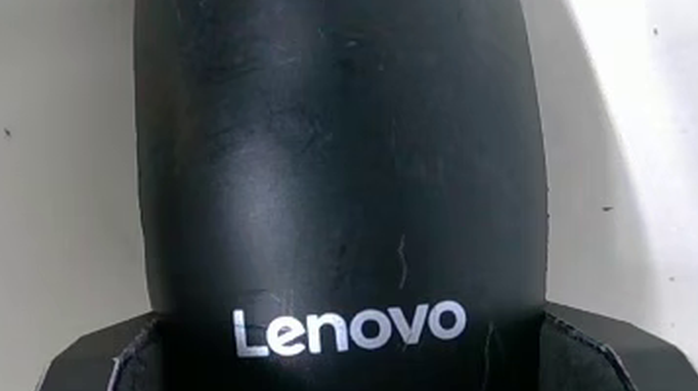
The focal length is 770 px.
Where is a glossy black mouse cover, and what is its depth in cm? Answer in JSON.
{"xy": [345, 190], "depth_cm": 8.7}
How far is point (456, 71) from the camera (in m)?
0.094
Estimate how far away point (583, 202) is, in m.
0.127
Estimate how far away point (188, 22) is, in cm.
10.0
